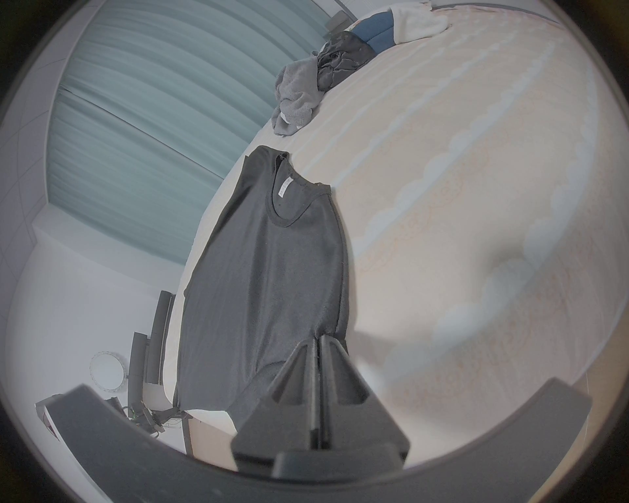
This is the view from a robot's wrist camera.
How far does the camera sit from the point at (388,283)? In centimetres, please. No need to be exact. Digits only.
9
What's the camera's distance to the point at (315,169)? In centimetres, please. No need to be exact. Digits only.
20
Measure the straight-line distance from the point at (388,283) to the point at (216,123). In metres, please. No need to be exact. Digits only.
1.74
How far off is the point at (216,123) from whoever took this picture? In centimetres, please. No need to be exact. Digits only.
111
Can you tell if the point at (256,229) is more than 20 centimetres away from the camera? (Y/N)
Y
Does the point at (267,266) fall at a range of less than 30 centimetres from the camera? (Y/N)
Y
